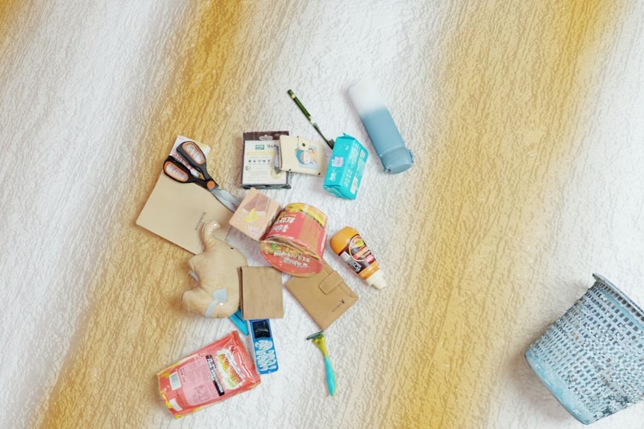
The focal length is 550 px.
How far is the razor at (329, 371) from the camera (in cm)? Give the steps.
Edges: (309, 335), (334, 394)
Actual span across the line of sight ~ 13.3 cm
Span in the image = sqrt((334 - 309)**2 + (394 - 335)**2) = 64 px
Depth = focal length * actual span / span in the image = 550 * 13.3 / 64 = 114.3 cm
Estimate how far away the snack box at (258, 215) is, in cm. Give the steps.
Edges: (267, 196), (243, 233)
Actual span across the line of sight ~ 9.8 cm
Span in the image = sqrt((267 - 243)**2 + (233 - 196)**2) = 44 px
Depth = focal length * actual span / span in the image = 550 * 9.8 / 44 = 122.5 cm
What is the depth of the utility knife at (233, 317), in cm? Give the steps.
Edges: (191, 271), (247, 335)
Actual span across the line of sight ~ 19.2 cm
Span in the image = sqrt((247 - 191)**2 + (335 - 271)**2) = 85 px
Depth = focal length * actual span / span in the image = 550 * 19.2 / 85 = 124.2 cm
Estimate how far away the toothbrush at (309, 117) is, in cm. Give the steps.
Edges: (288, 90), (333, 146)
Actual span across the line of sight ~ 16.8 cm
Span in the image = sqrt((333 - 288)**2 + (146 - 90)**2) = 72 px
Depth = focal length * actual span / span in the image = 550 * 16.8 / 72 = 128.3 cm
